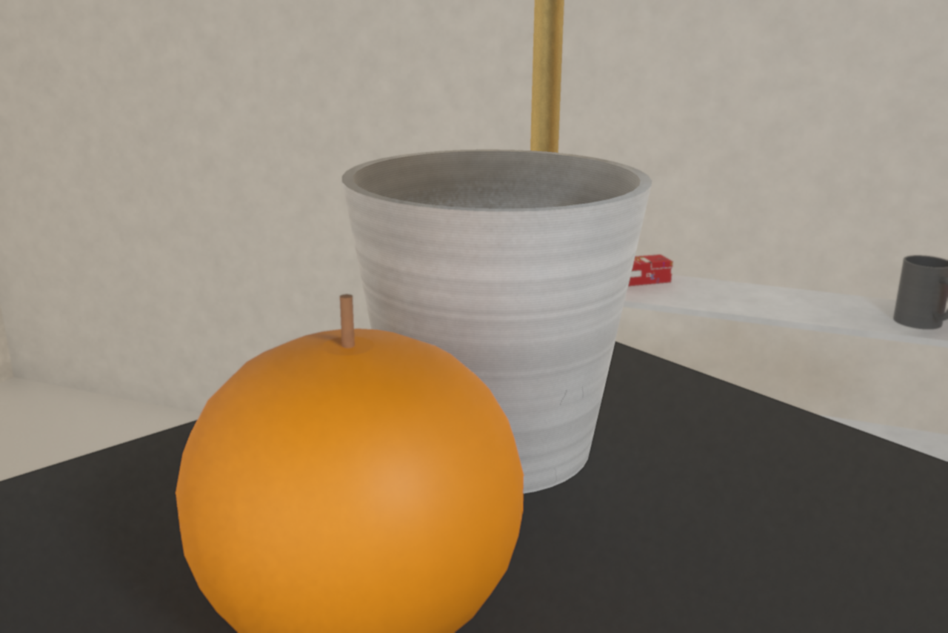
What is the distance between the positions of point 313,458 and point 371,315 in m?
0.09

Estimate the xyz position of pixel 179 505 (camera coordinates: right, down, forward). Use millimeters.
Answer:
(-56, 36, 174)

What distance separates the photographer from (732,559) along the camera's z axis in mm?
223

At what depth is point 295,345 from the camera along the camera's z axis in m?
0.18

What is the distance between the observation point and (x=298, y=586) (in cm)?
15.7

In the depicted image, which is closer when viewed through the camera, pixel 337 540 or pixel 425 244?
pixel 337 540

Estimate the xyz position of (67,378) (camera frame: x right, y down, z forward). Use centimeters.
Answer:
(-154.2, 23.4, 348.0)

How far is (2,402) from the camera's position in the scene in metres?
3.36

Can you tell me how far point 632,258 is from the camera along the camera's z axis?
0.24 m

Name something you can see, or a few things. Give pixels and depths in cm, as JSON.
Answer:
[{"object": "cup", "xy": [506, 278], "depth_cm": 21.8}]

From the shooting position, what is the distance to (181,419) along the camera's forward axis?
325.0 cm

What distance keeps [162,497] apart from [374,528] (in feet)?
0.38

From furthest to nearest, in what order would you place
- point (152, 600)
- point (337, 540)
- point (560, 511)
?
point (560, 511) → point (152, 600) → point (337, 540)

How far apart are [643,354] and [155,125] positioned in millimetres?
2908

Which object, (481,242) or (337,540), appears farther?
(481,242)

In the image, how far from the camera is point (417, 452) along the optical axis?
16.1 cm

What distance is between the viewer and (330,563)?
0.15 meters

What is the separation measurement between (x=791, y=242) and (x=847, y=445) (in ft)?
7.30
